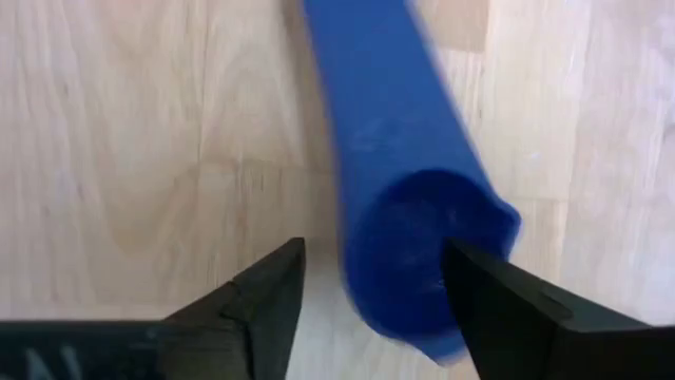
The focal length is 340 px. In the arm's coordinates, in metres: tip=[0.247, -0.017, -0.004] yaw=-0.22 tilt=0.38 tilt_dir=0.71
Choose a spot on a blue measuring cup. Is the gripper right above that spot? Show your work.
Blue measuring cup: pixel (406, 201)
Spot straight below the gripper: (371, 250)
Gap right in the image ≈ 0.010 m
Gap up in the image ≈ 0.016 m
Image right, in the arm's axes = (cos(yaw), sin(yaw)) = (cos(-0.22), sin(-0.22)) = (0.976, -0.218)
Image up, in the arm's axes = (-sin(yaw), cos(yaw)) = (0.218, 0.976)
Move = gap right × image right + gap up × image up = 0.010 × (0.976, -0.218) + 0.016 × (0.218, 0.976) = (0.013, 0.013) m
New position = tip + move = (0.247, -0.017) + (0.013, 0.013) = (0.260, -0.004) m
Length of the move = √(0.013² + 0.013²) = 0.018 m
Lined up (within 0.02 m)? 0.018 < 0.02, so yes
